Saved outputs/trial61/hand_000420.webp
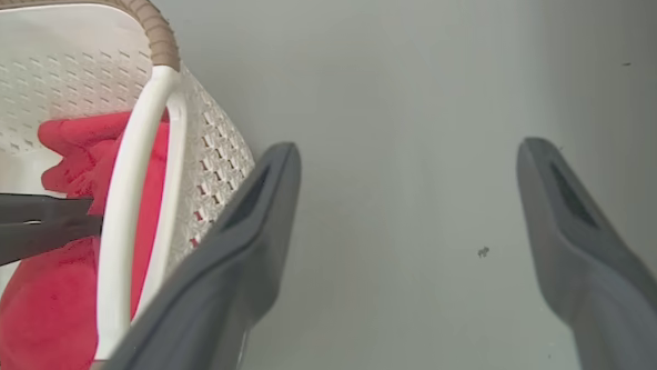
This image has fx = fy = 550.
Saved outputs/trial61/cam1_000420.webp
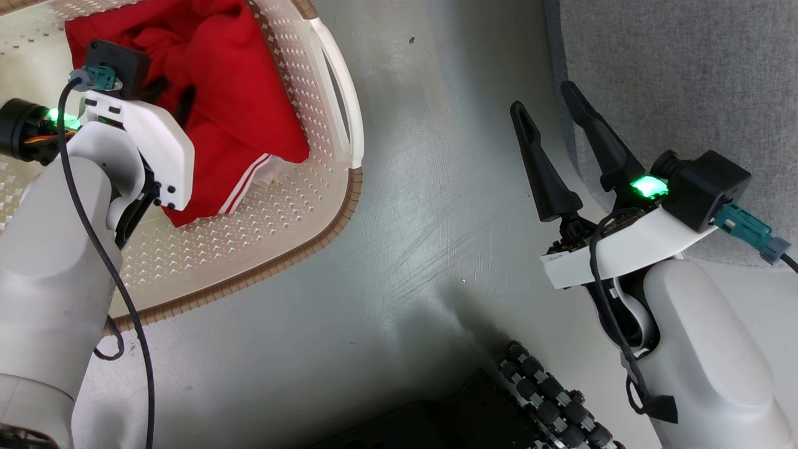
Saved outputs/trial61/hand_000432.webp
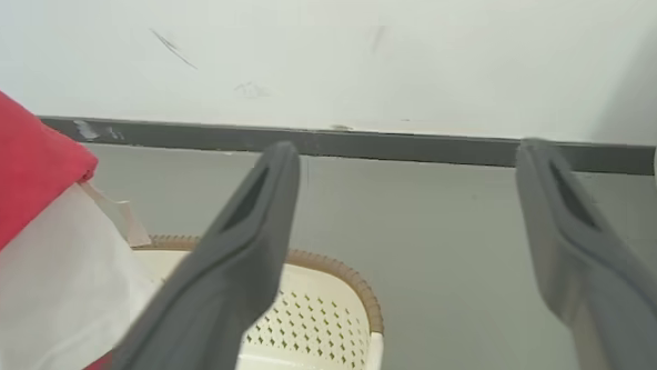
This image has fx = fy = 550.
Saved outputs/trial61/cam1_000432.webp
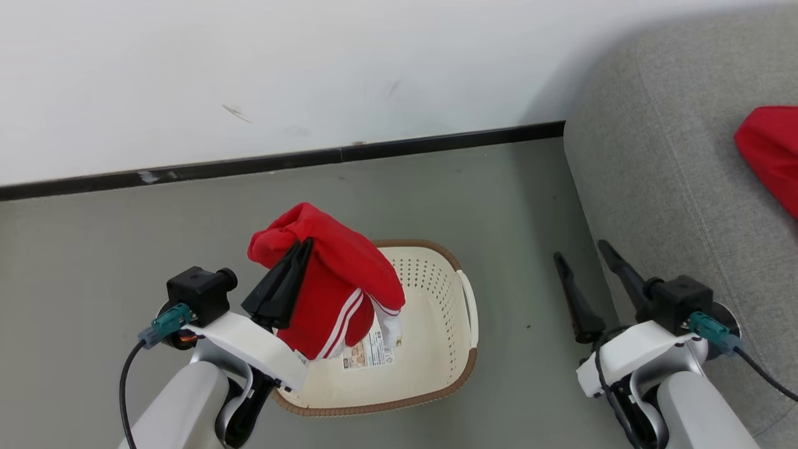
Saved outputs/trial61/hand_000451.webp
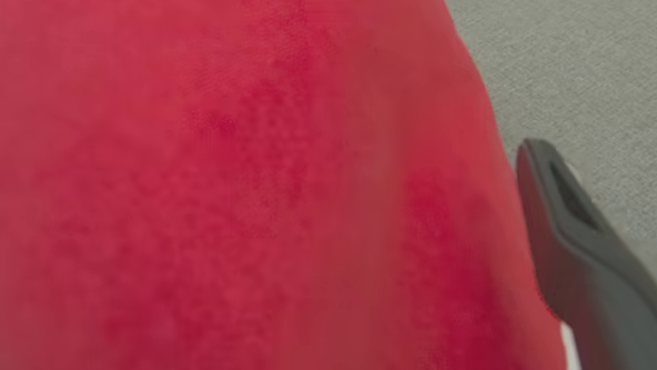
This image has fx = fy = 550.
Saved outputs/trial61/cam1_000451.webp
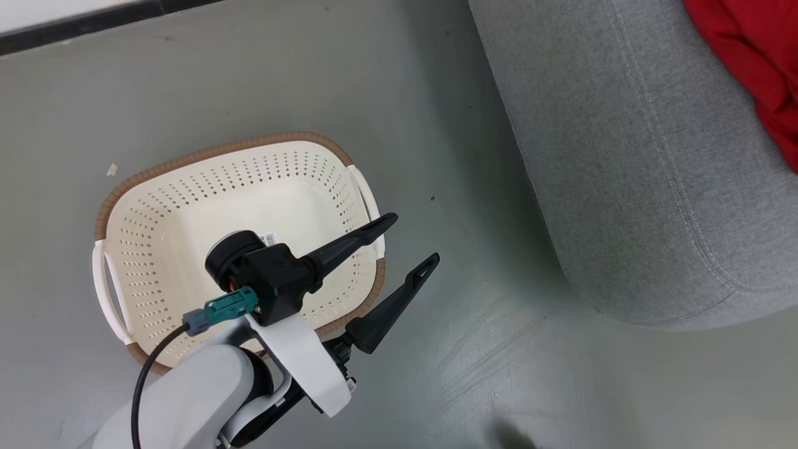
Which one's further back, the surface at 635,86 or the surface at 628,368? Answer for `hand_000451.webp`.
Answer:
surface at 635,86
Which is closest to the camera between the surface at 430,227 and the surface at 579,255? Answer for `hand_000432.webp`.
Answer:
surface at 579,255
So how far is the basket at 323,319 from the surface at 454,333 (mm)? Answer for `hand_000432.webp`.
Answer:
138
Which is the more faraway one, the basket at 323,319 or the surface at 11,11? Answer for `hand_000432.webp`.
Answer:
surface at 11,11
